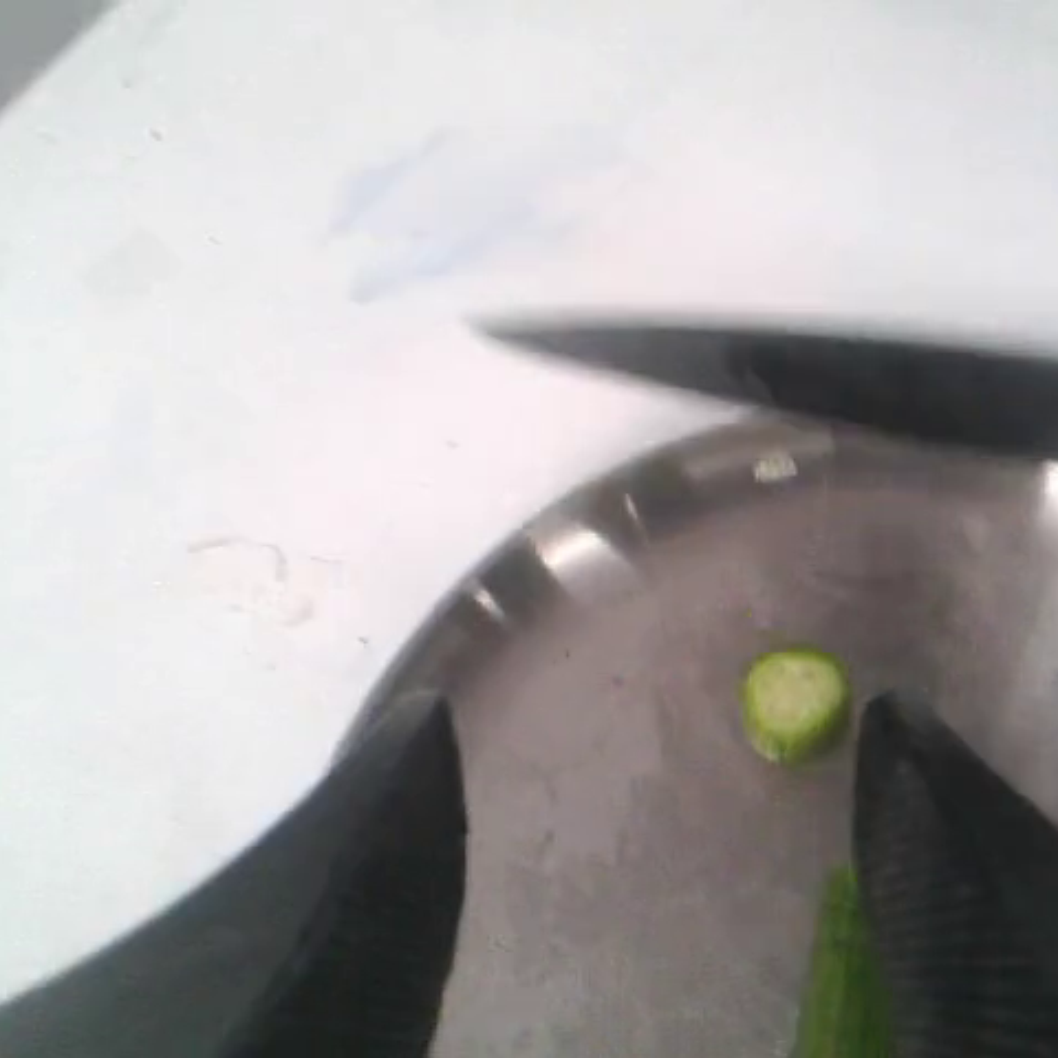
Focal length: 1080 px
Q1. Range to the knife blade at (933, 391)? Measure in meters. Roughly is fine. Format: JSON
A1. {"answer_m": 0.28}

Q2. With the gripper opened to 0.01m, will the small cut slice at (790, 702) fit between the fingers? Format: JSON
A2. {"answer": false}

